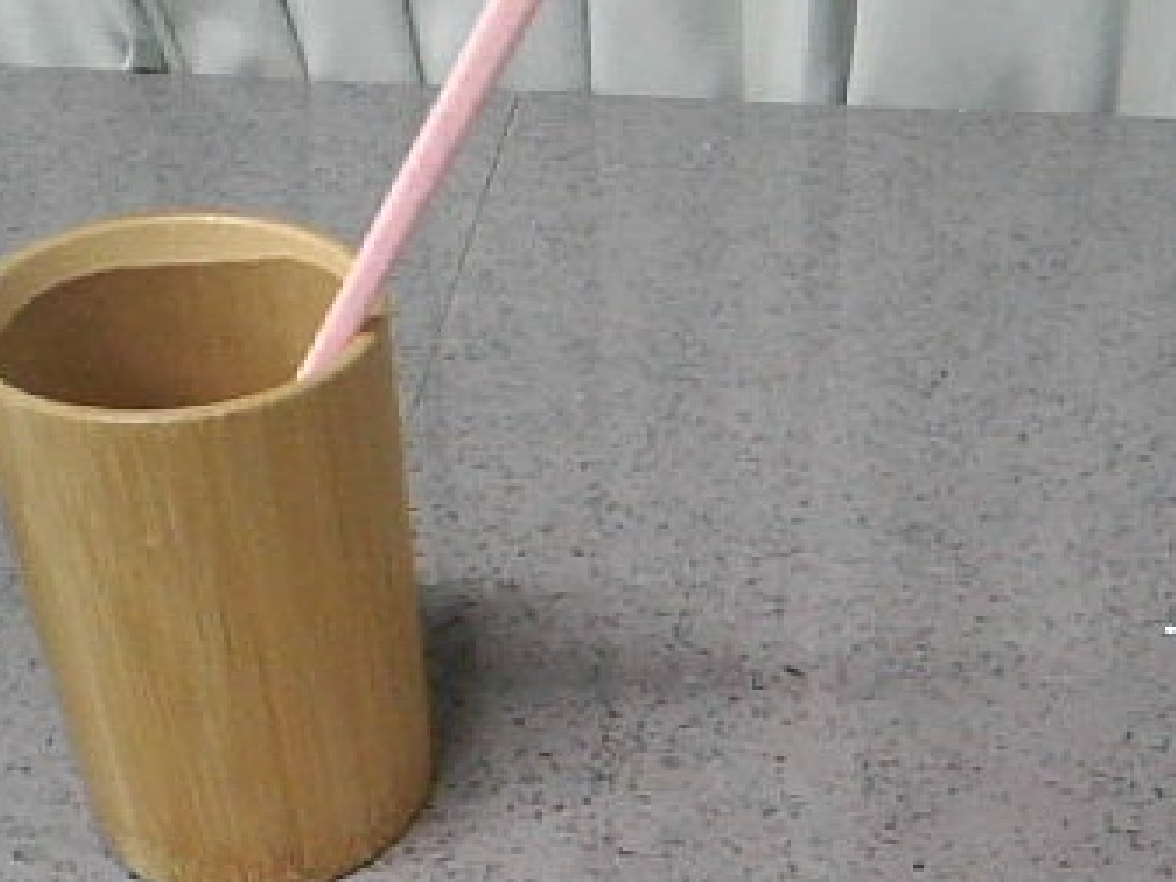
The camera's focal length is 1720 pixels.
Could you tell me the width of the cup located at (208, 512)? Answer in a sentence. The cup located at (208, 512) measures 8 cm across.
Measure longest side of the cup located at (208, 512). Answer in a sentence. The actual length of the cup located at (208, 512) is close to 15 cm.
